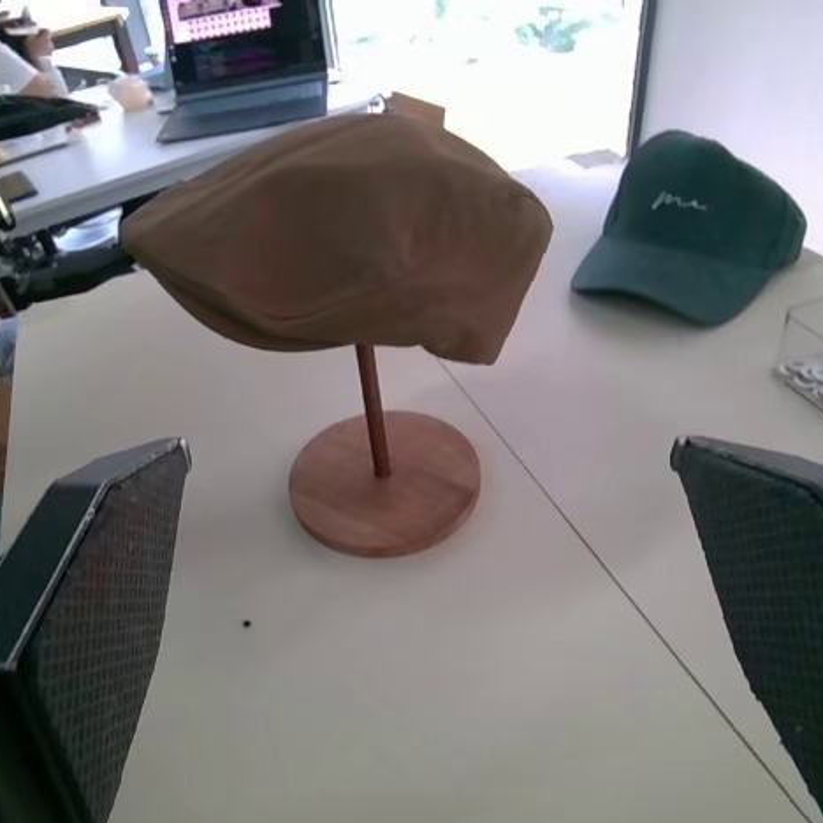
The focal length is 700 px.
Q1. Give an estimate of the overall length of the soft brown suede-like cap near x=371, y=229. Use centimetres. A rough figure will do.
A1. 23

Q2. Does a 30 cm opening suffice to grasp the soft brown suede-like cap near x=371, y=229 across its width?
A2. Yes.

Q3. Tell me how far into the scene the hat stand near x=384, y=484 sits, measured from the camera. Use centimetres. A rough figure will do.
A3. 50

